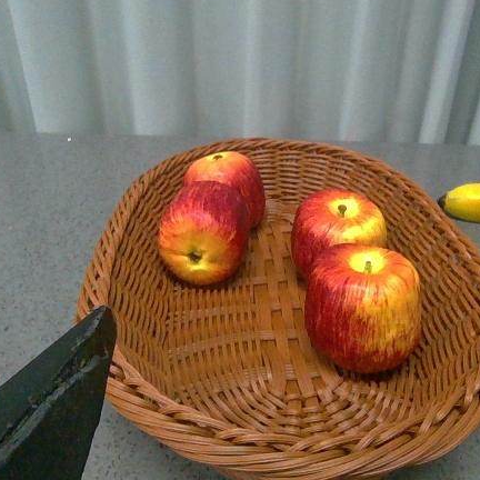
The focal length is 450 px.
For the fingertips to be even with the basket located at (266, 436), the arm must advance 0.022 meters.
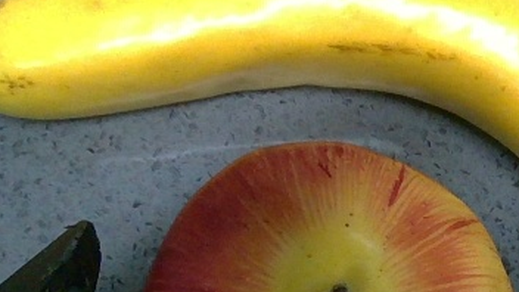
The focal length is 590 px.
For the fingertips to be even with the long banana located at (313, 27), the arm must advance 0.059 meters.
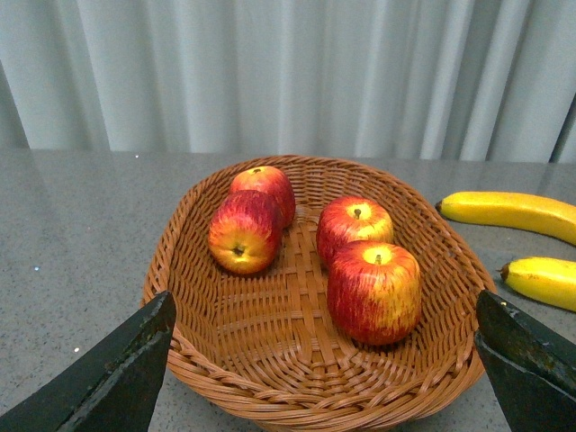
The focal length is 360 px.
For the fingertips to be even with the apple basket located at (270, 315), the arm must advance 0.135 meters.
